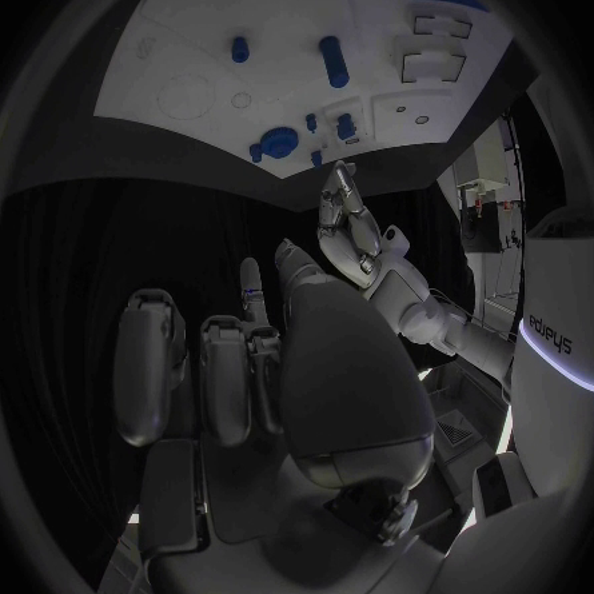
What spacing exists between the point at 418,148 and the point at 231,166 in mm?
395

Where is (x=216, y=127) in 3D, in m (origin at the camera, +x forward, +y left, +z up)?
(0.186, 0.107, 0.185)

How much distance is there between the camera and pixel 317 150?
304 mm

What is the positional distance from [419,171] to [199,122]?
0.558 meters

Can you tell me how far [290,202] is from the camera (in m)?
0.662

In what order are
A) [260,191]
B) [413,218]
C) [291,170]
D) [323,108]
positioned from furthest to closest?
[413,218], [260,191], [291,170], [323,108]

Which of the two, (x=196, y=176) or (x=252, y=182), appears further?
(x=252, y=182)

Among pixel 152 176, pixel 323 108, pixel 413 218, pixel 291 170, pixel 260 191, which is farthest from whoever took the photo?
pixel 413 218

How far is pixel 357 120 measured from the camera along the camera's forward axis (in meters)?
0.209

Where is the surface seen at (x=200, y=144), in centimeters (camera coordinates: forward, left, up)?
(21.0, 14.4, 18.6)

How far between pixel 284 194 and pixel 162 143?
1.402 ft

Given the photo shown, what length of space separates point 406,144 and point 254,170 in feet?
1.058

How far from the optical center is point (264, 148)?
24.6 cm

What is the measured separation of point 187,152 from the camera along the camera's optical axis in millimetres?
215

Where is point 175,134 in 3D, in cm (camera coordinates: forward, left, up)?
(16.7, 16.0, 17.6)

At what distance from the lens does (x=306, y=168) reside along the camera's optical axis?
0.384m

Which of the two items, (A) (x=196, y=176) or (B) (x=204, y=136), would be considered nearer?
(B) (x=204, y=136)

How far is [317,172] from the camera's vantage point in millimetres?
417

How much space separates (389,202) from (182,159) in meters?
1.183

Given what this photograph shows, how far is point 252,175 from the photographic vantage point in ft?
1.220

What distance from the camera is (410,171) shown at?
416mm

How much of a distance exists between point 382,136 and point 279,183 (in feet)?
0.932

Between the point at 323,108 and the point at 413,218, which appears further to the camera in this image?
the point at 413,218
